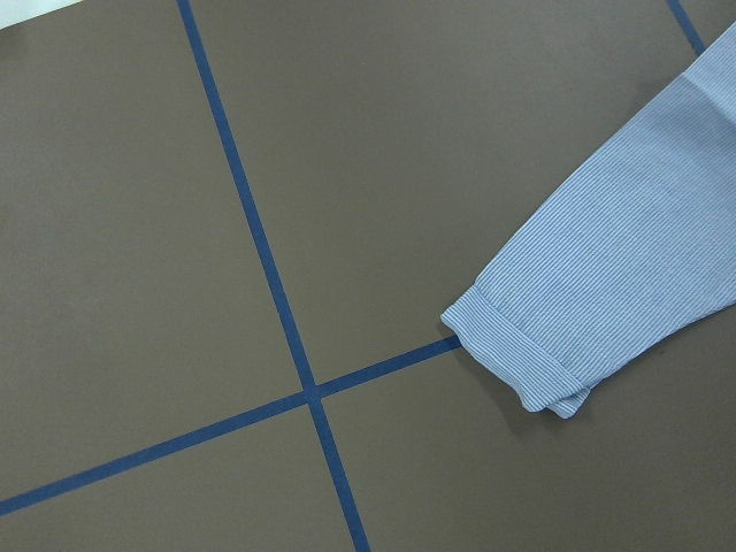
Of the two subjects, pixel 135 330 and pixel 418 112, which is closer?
pixel 135 330

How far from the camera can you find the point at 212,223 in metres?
0.434

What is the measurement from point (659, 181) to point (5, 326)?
1.749 feet

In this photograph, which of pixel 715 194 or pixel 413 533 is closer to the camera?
pixel 413 533

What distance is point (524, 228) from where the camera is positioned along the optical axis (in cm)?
42.3

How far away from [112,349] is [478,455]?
0.954 feet

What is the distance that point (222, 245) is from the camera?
43.0cm

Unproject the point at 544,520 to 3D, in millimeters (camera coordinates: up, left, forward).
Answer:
(-172, -125, 380)

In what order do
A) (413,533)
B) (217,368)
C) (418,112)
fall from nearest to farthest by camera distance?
(413,533) < (217,368) < (418,112)

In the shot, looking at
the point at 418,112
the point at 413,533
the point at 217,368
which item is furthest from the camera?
the point at 418,112

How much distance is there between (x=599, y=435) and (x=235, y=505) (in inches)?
10.66

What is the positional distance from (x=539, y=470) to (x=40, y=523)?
36.7 cm

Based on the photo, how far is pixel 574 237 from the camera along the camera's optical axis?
0.419 meters

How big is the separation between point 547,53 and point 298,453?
15.20 inches

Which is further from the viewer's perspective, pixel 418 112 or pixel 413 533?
pixel 418 112

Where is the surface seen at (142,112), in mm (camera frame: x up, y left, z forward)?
(143, 193, 456)

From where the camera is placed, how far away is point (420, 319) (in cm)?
41.3

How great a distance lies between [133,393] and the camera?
1.338 ft

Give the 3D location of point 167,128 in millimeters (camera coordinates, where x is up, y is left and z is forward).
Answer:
(128, 170, 452)

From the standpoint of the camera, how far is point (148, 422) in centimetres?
40.3

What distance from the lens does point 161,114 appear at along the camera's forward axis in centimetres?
45.5

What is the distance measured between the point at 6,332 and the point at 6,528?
146mm

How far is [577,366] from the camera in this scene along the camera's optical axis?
39.5 cm
